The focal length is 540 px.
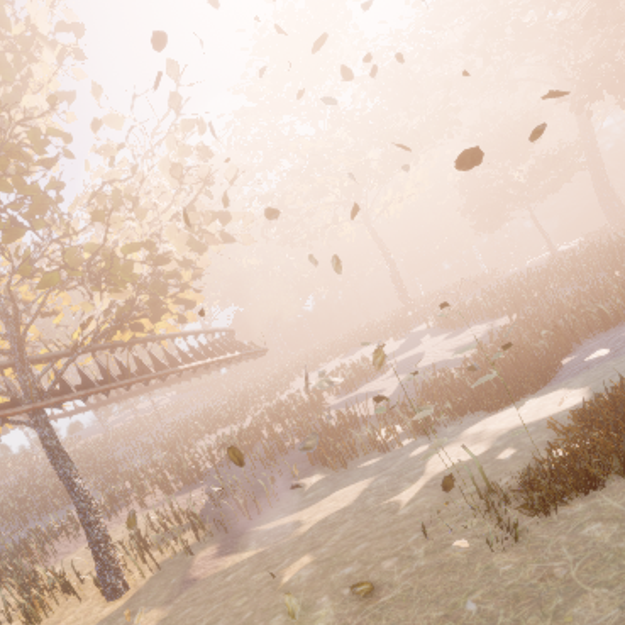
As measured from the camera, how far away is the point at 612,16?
126 feet

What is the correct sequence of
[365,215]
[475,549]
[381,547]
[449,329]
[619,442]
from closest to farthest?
[475,549] → [619,442] → [381,547] → [449,329] → [365,215]

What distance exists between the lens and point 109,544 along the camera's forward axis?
15546 millimetres

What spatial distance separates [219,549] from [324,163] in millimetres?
31553

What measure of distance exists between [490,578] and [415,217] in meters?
67.8

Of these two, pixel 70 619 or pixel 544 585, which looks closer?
pixel 544 585

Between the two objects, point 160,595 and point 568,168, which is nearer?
point 160,595

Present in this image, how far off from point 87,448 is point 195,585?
44.2 m

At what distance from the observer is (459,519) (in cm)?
857

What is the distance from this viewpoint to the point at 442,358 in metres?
28.2

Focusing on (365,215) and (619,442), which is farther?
(365,215)

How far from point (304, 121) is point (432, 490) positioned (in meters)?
40.4

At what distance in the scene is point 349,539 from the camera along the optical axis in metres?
10.4

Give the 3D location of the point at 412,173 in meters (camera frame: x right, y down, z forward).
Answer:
(8.58, -11.78, 51.45)

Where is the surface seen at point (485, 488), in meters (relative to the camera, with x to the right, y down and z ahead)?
(3.00, 3.13, 9.39)

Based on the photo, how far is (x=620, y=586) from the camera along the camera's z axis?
5178mm

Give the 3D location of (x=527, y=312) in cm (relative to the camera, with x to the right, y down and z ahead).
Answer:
(1061, 26, 2837)

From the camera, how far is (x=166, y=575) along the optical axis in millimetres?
15135

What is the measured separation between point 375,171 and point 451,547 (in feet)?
125

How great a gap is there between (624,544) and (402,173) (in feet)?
154

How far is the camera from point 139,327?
809 inches

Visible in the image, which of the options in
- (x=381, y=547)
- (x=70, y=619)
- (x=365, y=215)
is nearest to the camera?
(x=381, y=547)

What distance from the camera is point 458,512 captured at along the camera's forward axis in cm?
890
